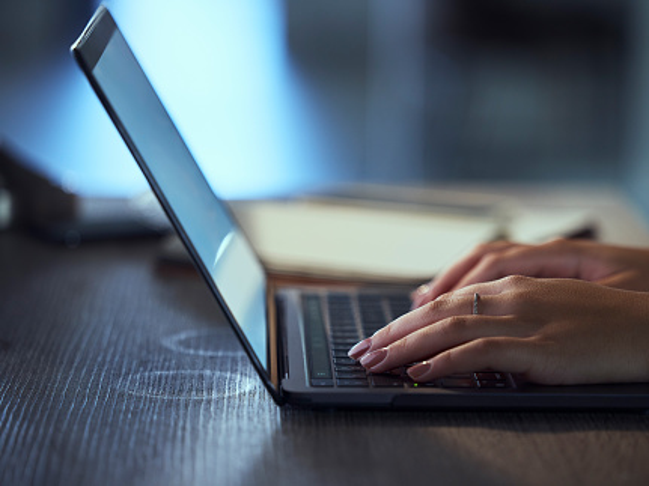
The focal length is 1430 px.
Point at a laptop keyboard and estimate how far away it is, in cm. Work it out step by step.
Pixel: (357, 325)
Edge pixels: (304, 321), (512, 387)
Apparent size = √((512 − 304)² + (387 − 321)²) = 218 px
Physical size ≈ 12.0 cm
Distance = focal length × physical size / apparent size = 1430 × 12.0 / 218 = 78.7 cm
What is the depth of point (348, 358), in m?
0.720
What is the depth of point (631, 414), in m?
0.678
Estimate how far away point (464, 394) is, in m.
0.670
